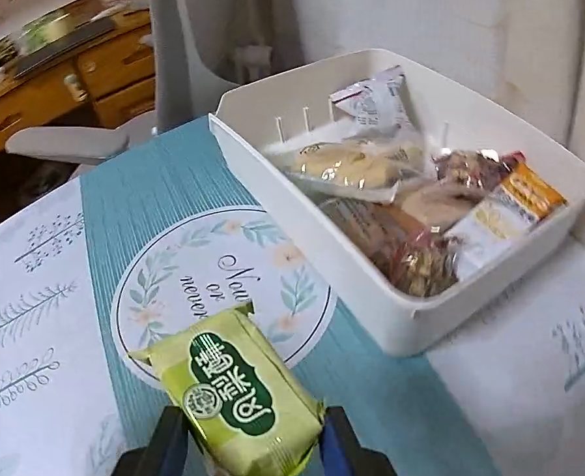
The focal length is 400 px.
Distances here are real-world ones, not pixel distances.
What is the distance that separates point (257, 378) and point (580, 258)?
36.6 centimetres

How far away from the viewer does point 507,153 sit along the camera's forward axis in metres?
0.367

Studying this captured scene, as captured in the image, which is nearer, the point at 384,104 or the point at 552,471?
the point at 552,471

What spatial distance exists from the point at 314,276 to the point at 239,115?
21.0 cm

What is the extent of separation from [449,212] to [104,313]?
314mm

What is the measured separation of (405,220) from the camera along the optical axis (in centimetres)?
28.1

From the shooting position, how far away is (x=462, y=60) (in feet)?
1.271

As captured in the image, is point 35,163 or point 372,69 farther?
point 35,163

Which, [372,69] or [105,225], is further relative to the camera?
[372,69]

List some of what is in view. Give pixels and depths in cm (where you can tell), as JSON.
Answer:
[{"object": "desk", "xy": [4, 138]}, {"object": "worktop", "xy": [24, 308], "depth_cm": 36.2}, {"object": "green packet", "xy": [239, 405], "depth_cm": 11.3}, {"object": "chair", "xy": [200, 14], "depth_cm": 50.5}, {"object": "bin", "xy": [317, 210]}]

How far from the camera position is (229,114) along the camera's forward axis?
428mm

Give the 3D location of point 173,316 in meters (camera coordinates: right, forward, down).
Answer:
(-0.103, 0.330, 0.067)

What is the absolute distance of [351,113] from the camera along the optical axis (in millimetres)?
443

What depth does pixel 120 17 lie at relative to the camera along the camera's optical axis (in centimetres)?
103.2

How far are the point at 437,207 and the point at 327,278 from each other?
0.345 feet

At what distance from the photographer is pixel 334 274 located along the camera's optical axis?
299mm

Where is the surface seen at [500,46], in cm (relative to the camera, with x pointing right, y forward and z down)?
(20.4, 32.1, -19.6)

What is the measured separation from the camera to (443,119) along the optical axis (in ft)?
1.419
